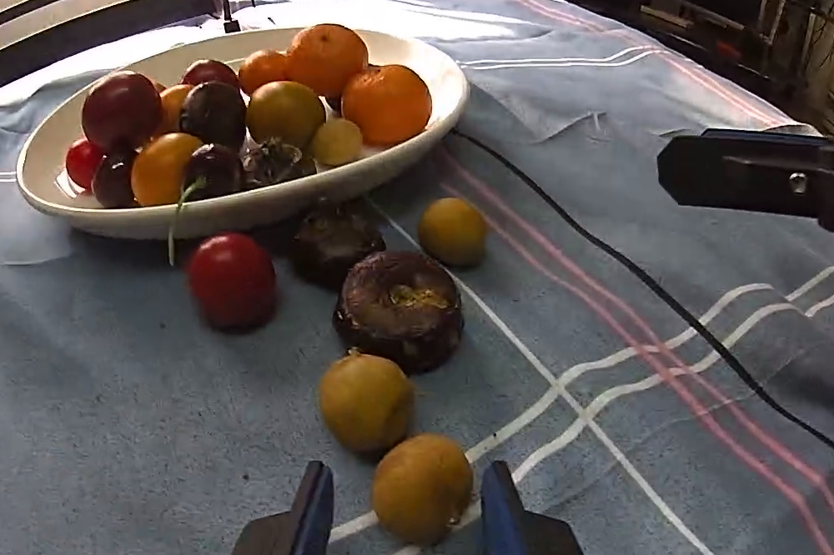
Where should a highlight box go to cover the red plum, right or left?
left

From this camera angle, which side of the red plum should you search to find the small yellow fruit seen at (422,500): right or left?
right

